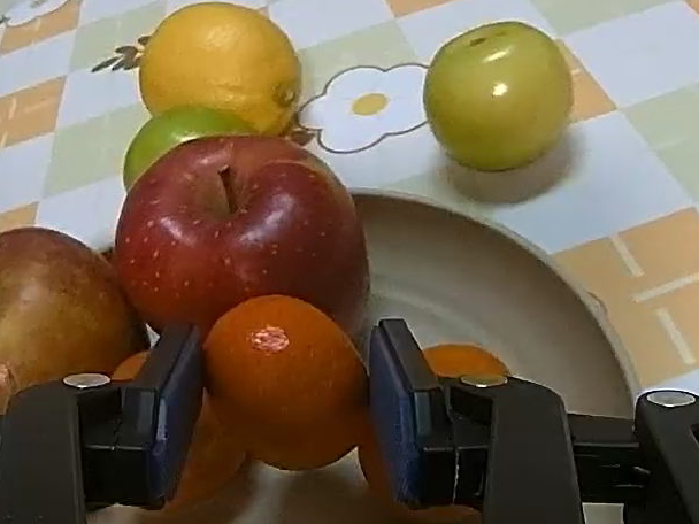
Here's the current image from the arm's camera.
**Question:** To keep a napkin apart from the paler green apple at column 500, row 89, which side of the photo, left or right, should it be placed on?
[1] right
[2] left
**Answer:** [2]

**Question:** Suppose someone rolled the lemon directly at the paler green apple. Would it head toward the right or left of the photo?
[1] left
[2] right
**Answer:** [2]

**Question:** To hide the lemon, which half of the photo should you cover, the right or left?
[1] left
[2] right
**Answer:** [1]

